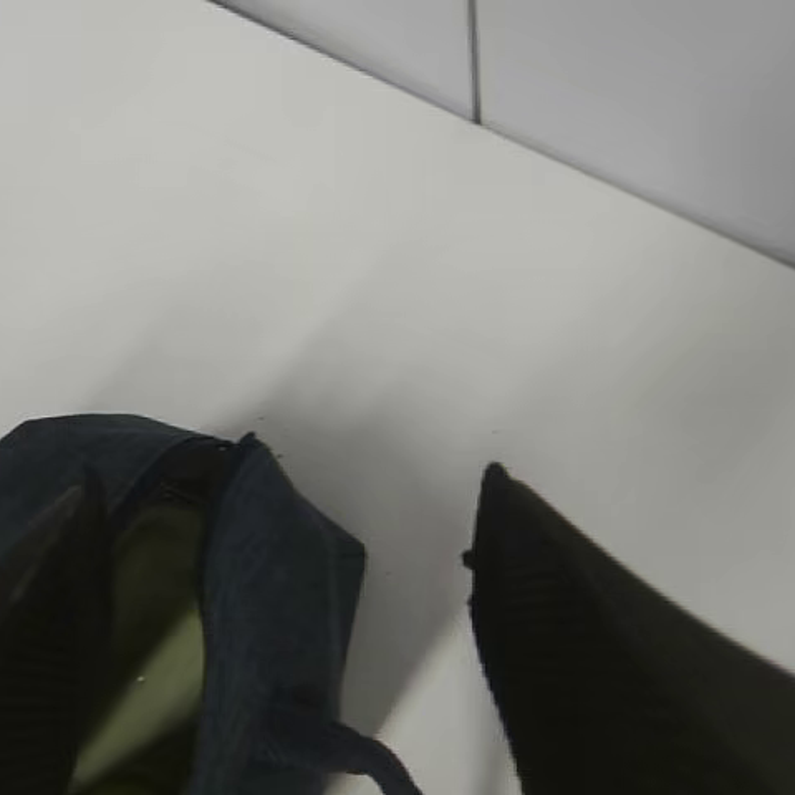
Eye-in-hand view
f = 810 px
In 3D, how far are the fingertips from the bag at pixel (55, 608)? 38 millimeters.
